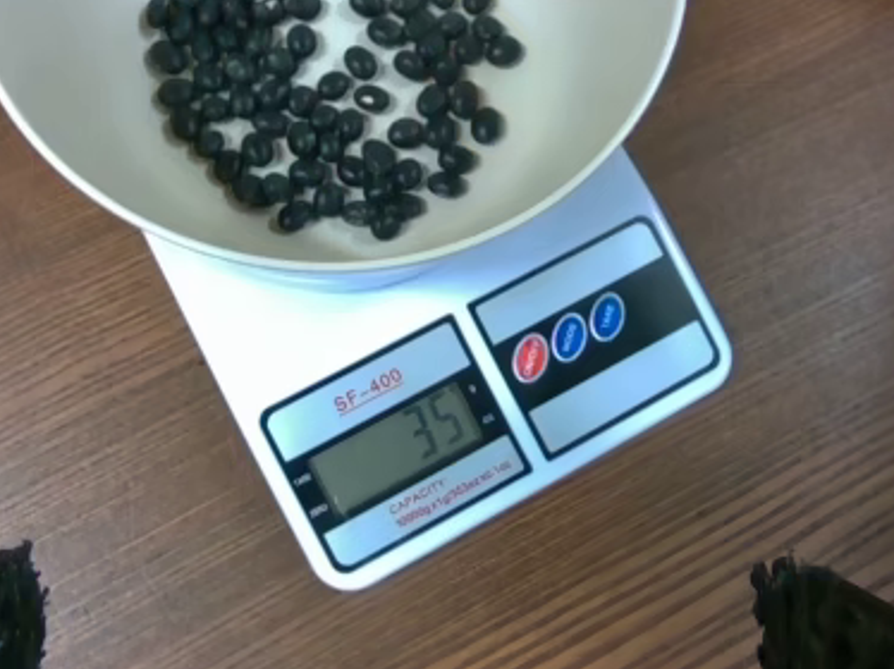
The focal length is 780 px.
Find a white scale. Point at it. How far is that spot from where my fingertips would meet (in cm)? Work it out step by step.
Where the fingertips would meet: pixel (413, 599), depth ≈ 9.5 cm
White scale: pixel (436, 390), depth ≈ 24.2 cm
Forward = object depth - fingertip depth = 24.2 - 9.5 = 14.7 cm
Right of the fingertips ≈ 0.5 cm
Down from the fingertips ≈ -1.3 cm
Distance = √(forward² + right² + down²) = √(14.7² + 0.5² + (-1.3)²) = 14.8 cm
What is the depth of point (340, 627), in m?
0.247
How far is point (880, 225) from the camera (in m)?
0.284
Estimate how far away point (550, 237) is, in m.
0.250
